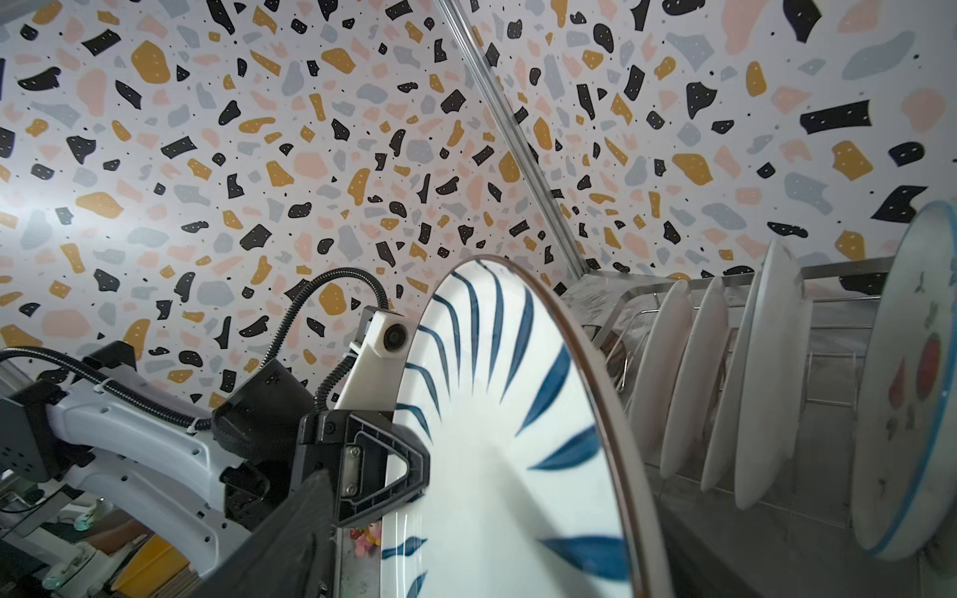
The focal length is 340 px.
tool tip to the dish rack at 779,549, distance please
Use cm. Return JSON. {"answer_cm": 33.0}
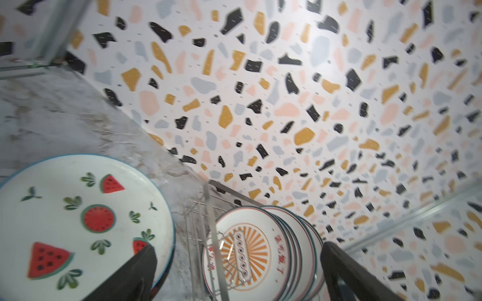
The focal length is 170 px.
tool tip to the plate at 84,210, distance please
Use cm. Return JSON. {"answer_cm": 24.3}
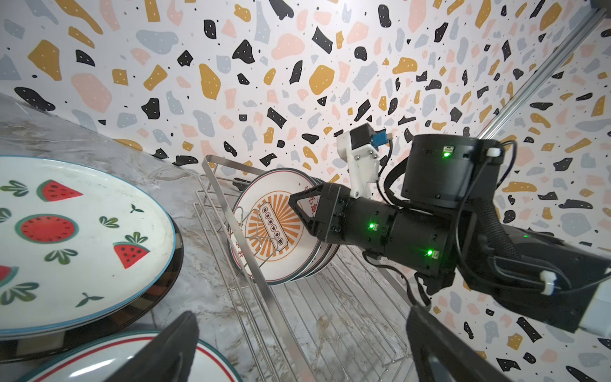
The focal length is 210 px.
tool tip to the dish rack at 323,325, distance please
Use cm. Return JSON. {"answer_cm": 33.0}
